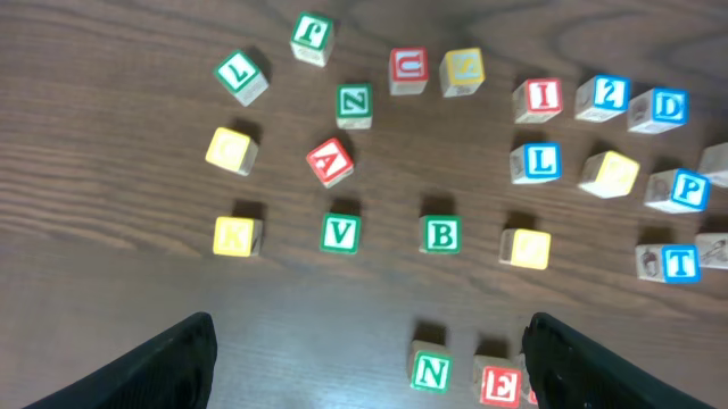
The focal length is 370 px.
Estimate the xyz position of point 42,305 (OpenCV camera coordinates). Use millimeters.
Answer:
(-285, 88, 321)

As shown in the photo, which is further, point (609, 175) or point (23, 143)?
point (23, 143)

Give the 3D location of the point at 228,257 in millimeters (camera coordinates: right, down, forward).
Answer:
(-123, 47, 328)

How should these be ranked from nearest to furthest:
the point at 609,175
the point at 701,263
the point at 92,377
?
1. the point at 92,377
2. the point at 609,175
3. the point at 701,263

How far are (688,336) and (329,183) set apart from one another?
0.350 m

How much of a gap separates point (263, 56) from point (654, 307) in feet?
1.399

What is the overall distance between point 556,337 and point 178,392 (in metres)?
0.085

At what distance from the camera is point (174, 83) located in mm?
340

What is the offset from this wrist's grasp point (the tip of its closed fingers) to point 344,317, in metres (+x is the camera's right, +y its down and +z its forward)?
(-0.019, 0.066, 0.230)

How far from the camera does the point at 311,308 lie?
0.325 m

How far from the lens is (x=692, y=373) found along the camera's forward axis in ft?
1.071

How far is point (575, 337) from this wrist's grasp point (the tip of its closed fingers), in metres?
0.049

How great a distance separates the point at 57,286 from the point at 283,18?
31.7 centimetres

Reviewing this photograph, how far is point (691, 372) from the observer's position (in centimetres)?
32.7

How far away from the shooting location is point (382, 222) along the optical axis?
333 millimetres

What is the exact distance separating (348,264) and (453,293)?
9.7 cm

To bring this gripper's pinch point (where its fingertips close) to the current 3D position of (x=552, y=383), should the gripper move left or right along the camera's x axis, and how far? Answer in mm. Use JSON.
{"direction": "right", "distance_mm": 41}

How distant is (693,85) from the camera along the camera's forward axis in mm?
349

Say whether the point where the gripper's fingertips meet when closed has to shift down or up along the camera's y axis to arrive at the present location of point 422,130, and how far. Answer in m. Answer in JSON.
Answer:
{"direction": "up", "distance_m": 0.103}

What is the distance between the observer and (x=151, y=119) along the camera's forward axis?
0.337 meters

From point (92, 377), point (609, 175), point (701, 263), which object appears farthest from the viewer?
point (701, 263)

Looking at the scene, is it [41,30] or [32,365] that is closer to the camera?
[32,365]

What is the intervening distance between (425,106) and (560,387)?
29.8 cm

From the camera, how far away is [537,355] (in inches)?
3.38

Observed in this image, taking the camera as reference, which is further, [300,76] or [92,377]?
[300,76]

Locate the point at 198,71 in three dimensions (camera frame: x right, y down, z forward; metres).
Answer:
(-0.157, -0.125, 0.342)

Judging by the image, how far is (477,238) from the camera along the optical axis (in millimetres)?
333
